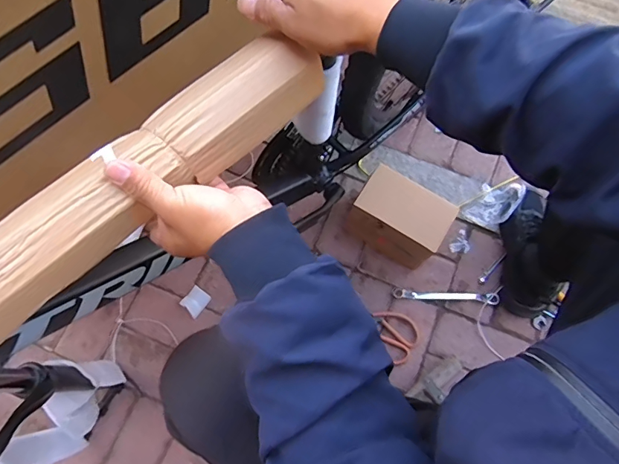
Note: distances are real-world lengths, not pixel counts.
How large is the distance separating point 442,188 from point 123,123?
0.67 meters

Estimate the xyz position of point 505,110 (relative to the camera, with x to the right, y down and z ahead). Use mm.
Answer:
(141, -87, 326)

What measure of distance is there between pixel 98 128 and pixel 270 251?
494mm

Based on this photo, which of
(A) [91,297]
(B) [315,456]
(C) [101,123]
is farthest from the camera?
(C) [101,123]

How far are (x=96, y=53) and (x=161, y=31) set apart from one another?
0.11 m

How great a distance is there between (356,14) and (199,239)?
0.748ft

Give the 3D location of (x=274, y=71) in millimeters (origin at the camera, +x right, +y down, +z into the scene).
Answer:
(-34, -154, 434)

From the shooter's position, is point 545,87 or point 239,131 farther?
point 239,131

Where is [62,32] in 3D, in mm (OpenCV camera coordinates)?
(-317, -256, 580)

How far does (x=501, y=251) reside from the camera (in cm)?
97.4

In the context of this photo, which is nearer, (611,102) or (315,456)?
(611,102)

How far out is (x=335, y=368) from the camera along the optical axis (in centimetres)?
33.8

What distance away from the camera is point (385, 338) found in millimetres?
923

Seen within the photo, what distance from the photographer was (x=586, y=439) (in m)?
0.25

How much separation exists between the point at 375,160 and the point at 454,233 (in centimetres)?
24.4

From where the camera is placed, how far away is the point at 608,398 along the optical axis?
266mm

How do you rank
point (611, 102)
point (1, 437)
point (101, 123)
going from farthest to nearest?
point (101, 123)
point (1, 437)
point (611, 102)

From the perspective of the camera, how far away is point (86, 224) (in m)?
0.38

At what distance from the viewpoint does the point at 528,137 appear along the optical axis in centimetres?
33.1

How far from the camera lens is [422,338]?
92.8 cm

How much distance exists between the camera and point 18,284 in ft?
1.18

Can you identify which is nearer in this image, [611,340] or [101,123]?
[611,340]

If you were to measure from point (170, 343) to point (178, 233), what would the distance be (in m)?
0.61
